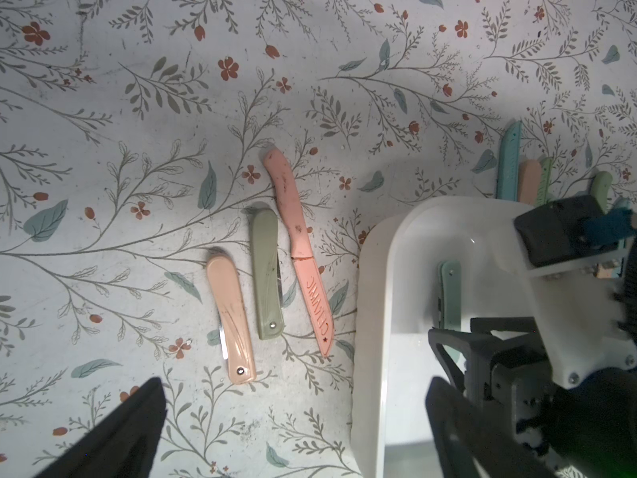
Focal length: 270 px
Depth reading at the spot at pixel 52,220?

roughly 0.171 metres

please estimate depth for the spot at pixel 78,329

roughly 0.178 metres

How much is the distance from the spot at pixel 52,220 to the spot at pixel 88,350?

roughly 0.091 metres

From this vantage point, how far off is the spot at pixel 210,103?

roughly 0.205 metres

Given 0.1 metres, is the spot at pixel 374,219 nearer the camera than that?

no

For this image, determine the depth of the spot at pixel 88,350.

roughly 0.180 metres

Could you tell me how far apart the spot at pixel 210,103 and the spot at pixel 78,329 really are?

roughly 0.186 metres

